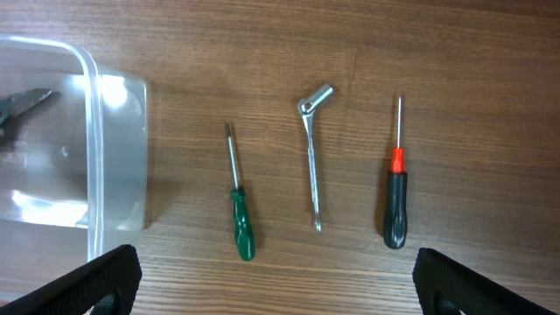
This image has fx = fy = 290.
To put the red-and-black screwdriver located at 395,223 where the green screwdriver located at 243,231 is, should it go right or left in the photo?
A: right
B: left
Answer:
B
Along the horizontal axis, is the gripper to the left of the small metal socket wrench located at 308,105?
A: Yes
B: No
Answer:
A
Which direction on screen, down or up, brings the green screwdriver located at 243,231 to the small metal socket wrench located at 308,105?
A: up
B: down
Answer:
A
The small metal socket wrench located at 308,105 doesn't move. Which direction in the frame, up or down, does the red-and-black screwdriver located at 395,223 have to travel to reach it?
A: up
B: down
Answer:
A
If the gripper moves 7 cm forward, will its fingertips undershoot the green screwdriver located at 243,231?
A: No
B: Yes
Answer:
B
